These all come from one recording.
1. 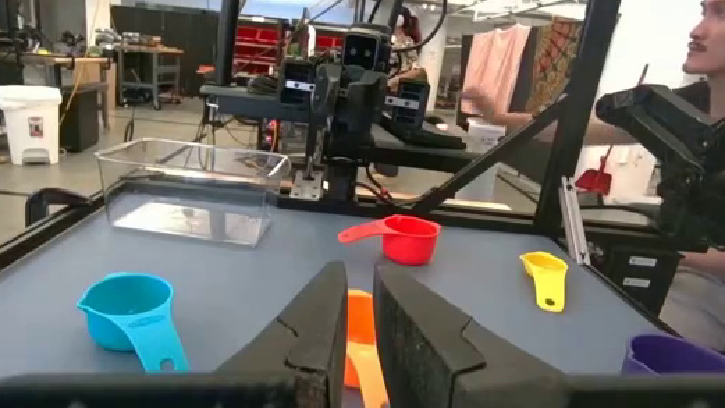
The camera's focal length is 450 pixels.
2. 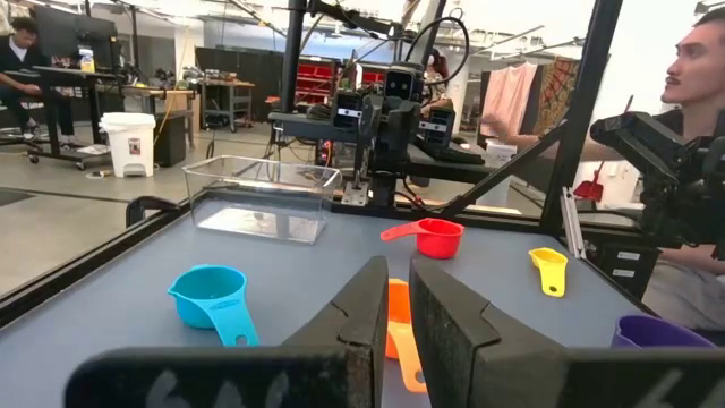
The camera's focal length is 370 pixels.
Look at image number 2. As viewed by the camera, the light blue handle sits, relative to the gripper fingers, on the left.
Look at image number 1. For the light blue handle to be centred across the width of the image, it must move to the right.
